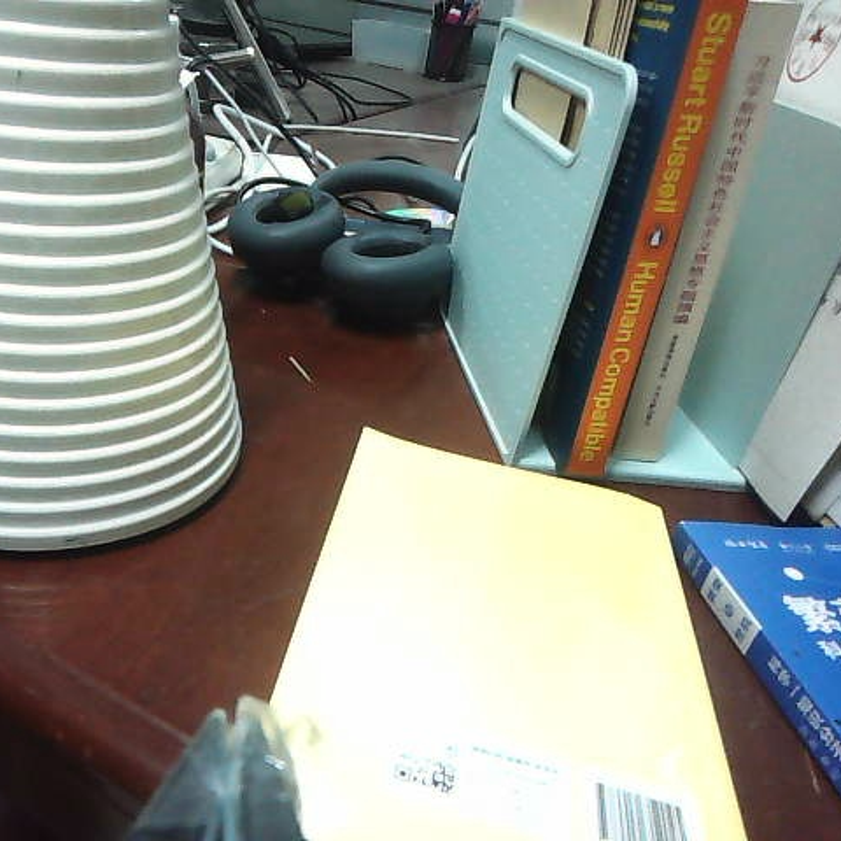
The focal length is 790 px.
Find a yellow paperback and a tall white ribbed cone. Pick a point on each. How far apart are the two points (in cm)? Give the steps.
Yellow paperback: pixel (501, 650), depth ≈ 27.0 cm
Tall white ribbed cone: pixel (37, 263), depth ≈ 26.8 cm
Difference across the image ≈ 20.4 cm
Depth difference = 27.0 − 26.8 = 0.2 cm
Straight-line distance = √(difference across the image² + depth difference²) = √(20.4² + 0.2²) = 20.4 cm
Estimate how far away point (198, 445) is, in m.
0.32
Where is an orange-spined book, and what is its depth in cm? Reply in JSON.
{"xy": [650, 246], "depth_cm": 32.7}
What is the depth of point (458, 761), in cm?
23.1
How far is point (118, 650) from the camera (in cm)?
26.8
